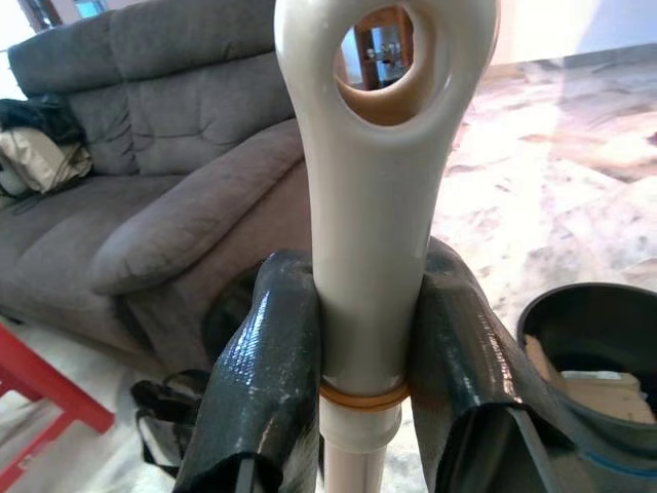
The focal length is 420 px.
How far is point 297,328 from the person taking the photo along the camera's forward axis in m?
0.065

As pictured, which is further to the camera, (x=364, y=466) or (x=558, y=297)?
(x=558, y=297)

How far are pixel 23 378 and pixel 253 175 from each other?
2.248 feet

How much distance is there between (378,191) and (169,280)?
2.628 ft

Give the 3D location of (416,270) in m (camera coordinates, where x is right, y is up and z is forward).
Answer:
(0.015, -0.005, 0.074)

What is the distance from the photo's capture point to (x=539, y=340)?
0.761 m

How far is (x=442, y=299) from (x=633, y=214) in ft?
4.909

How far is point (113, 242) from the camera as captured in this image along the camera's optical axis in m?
0.815

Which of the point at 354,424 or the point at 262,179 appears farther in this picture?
the point at 262,179

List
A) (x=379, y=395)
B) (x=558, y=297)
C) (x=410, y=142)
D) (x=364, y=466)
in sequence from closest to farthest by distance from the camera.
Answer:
(x=410, y=142) < (x=379, y=395) < (x=364, y=466) < (x=558, y=297)

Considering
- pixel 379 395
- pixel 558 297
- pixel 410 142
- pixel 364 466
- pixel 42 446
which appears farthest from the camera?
pixel 42 446

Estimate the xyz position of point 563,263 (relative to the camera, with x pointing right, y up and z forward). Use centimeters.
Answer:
(65.0, -5.6, 117.1)

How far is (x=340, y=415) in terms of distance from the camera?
0.301ft

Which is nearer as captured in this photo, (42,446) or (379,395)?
(379,395)

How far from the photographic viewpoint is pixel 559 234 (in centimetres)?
127.4

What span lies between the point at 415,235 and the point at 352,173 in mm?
16

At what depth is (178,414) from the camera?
2.875 ft

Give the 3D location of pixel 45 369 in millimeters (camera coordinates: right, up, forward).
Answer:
(-658, -290, 958)

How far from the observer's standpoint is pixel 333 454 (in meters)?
0.107

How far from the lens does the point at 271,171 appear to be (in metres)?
0.936

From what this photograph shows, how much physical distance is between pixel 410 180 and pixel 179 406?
0.962 m

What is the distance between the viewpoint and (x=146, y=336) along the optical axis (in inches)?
36.45

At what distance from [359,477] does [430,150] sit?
96 millimetres
